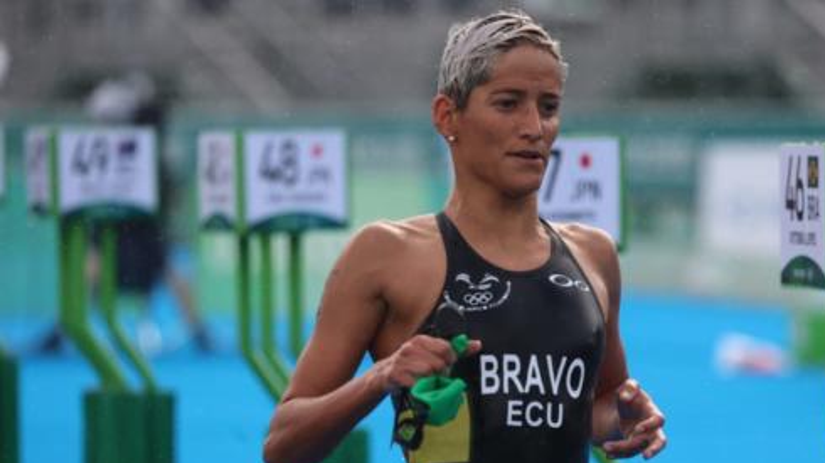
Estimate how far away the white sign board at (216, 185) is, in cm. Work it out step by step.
Edges: (217, 129), (216, 229)
Real size ≈ 32.4 cm
Size in the image = √((217 - 216)² + (229 - 129)²) = 100 px
Focal length ≈ 4190 px
Distance from the camera = focal length × real size / size in the image = 4190 × 32.4 / 100 = 1357.6 cm
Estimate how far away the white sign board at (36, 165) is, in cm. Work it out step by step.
Edges: (38, 125), (38, 215)
Real size ≈ 36.2 cm
Size in the image = 215 - 125 = 90 px
Distance from the camera = focal length × real size / size in the image = 4190 × 36.2 / 90 = 1685.3 cm
